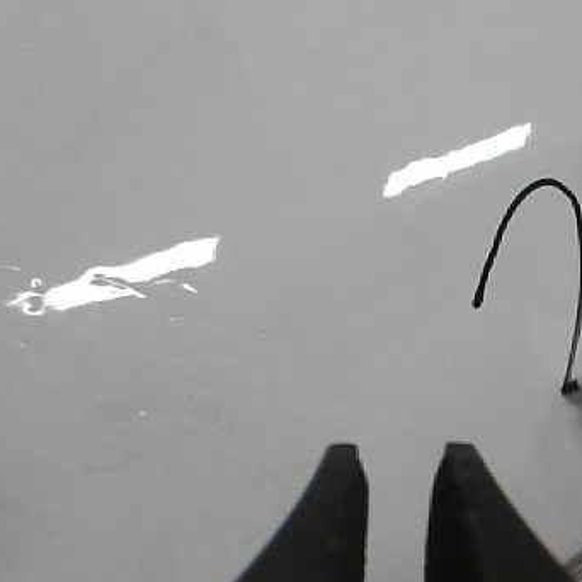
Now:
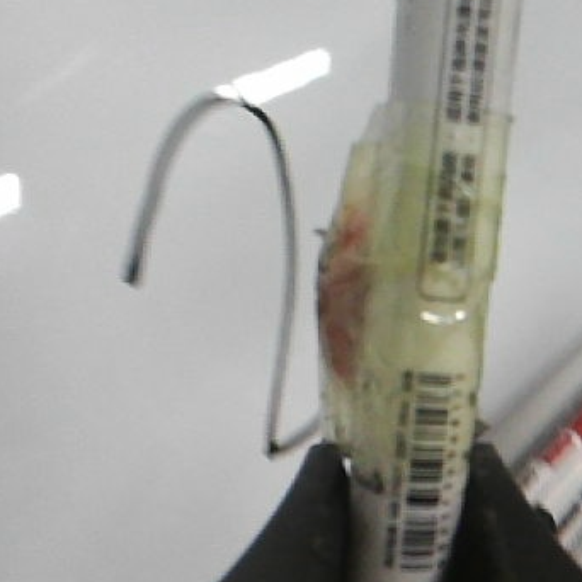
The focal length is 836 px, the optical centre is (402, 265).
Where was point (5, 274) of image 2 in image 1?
[410, 286]
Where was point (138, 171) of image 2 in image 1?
[487, 221]
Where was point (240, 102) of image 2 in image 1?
[553, 176]
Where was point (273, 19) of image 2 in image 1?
[576, 116]
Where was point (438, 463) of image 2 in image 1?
moved
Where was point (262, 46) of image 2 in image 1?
[569, 136]
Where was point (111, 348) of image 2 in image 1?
[466, 343]
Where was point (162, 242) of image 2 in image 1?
[499, 273]
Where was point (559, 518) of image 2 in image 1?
out of view
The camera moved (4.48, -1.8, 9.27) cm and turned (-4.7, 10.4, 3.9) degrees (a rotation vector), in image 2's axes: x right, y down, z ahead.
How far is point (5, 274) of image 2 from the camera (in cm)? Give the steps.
Match in image 1: (410, 286)
Lens distortion: small
With the camera's turn undone = (410, 286) rotated by (4.7, -10.4, -3.9) degrees = (256, 222)
Disparity in x = 256 − 5 = 251 px
Pixels from centre = 256 − 402 = -146 px
Depth = (focal length × move right − pixels from centre × move ahead) ÷ disparity = (836 × 4.48 − (-146) × 9.27) ÷ 251 = (3745.28 − (-1353.42)) ÷ 251 = 5098.7 ÷ 251 = 20.3 cm
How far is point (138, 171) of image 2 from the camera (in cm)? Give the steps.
Match in image 1: (487, 221)
Lens distortion: small
With the camera's turn undone = (487, 221) rotated by (4.7, -10.4, -3.9) degrees = (329, 151)
Disparity in x = 329 − 138 = 191 px
Pixels from centre = 329 − 402 = -73 px
Depth = (focal length × move right − pixels from centre × move ahead) ÷ disparity = (836 × 4.48 − (-73) × 9.27) ÷ 191 = (3745.28 − (-676.71)) ÷ 191 = 4421.99 ÷ 191 = 23.2 cm
